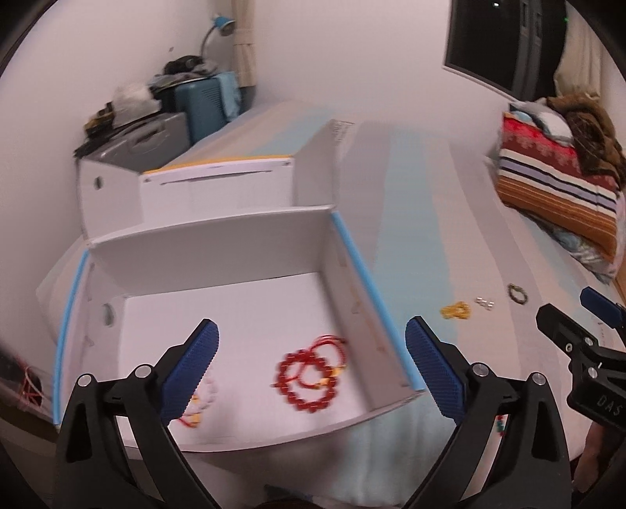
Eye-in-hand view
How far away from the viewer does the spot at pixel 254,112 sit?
Roughly 101.5 cm from the viewpoint.
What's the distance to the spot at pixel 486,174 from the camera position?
I'd say 82.5 cm.
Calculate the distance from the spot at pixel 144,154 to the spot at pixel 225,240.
My estimate is 66.8 cm.
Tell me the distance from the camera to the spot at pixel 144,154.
It's about 62.4 cm away.
